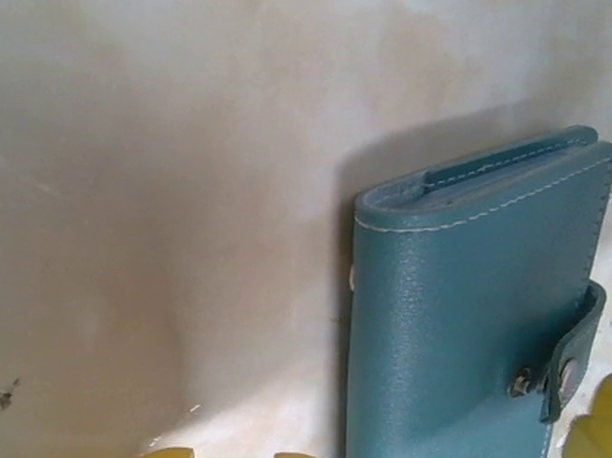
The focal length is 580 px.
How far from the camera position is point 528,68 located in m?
0.136

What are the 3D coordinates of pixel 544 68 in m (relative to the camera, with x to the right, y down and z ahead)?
(0.053, -0.036, 0.140)

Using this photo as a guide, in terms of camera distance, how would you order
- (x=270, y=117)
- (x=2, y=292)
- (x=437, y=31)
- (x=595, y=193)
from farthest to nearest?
(x=595, y=193) → (x=437, y=31) → (x=270, y=117) → (x=2, y=292)

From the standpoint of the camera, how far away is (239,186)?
91mm

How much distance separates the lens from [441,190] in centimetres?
11.5

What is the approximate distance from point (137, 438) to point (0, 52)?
0.062 m

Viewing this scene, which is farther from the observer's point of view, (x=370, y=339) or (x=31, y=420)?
(x=370, y=339)

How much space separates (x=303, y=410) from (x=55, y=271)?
6.3 centimetres

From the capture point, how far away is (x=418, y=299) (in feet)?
0.341

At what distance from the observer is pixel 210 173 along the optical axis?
8.7 cm

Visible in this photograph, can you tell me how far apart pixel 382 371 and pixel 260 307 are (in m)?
0.027

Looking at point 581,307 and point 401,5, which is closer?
point 401,5

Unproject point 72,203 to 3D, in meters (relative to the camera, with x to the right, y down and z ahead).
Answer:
(-0.030, -0.003, 0.073)

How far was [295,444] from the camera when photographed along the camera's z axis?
0.119 meters

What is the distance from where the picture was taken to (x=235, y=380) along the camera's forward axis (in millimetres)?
102

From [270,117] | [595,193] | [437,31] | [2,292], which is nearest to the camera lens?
[2,292]

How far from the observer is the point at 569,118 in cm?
15.4

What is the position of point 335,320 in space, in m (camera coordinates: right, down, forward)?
(0.006, 0.018, 0.116)

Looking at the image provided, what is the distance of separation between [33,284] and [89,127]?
0.072 feet

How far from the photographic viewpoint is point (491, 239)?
4.39 inches

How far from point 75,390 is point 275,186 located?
0.045 metres

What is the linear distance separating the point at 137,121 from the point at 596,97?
0.129 meters

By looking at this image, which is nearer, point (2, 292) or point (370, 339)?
point (2, 292)
